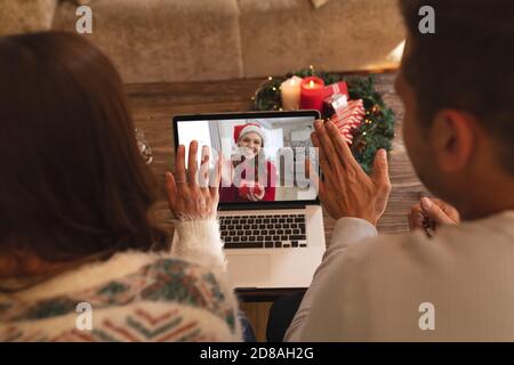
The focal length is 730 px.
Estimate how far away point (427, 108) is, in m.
1.173
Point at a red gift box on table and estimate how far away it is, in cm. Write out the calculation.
Position in the image: (350, 119)
Opposite edges: (342, 134), (360, 99)
Apparent size = sqrt((360 - 342)^2 + (134 - 99)^2) = 39 px
Physical size: about 9.8 cm
Distance from the camera = focal length * physical size / apparent size = 730 * 9.8 / 39 = 183.4 cm
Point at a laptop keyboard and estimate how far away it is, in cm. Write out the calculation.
Position in the image: (263, 232)
Opposite edges: (221, 230), (305, 232)
Apparent size = sqrt((305 - 221)^2 + (232 - 230)^2) = 84 px
Physical size: about 19.9 cm
Distance from the camera = focal length * physical size / apparent size = 730 * 19.9 / 84 = 172.9 cm
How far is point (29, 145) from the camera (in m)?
1.109
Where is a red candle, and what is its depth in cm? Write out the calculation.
Position in the image: (312, 94)
Opposite edges: (312, 76), (312, 108)
Apparent size = 108 - 76 = 32 px
Physical size: about 8.1 cm
Distance from the camera = focal length * physical size / apparent size = 730 * 8.1 / 32 = 184.8 cm
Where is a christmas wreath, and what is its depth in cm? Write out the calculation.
Position in the image: (347, 116)
Opposite edges: (265, 80), (393, 132)
Apparent size = sqrt((393 - 265)^2 + (132 - 80)^2) = 138 px
Physical size: about 35.6 cm
Distance from the camera = focal length * physical size / apparent size = 730 * 35.6 / 138 = 188.3 cm
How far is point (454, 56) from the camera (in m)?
1.131
